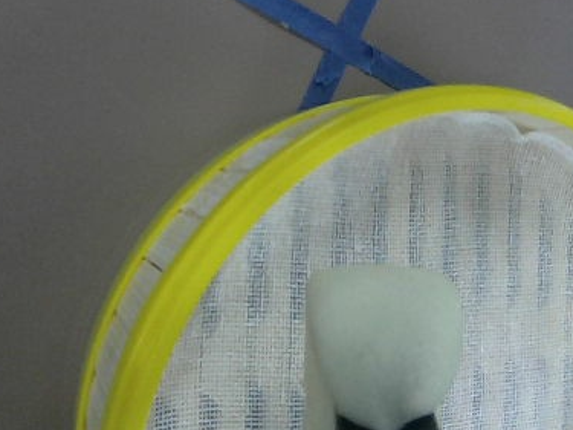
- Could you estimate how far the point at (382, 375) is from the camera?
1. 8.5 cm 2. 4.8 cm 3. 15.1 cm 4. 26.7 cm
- 3
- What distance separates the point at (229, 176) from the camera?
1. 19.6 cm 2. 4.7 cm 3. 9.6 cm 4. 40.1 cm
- 1
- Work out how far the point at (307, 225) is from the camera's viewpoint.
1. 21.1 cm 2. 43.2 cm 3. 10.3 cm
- 1
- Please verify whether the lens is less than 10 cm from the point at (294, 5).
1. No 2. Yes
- 1
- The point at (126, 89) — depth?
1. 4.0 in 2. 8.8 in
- 2
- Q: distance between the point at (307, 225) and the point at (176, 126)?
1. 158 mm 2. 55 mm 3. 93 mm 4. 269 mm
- 2
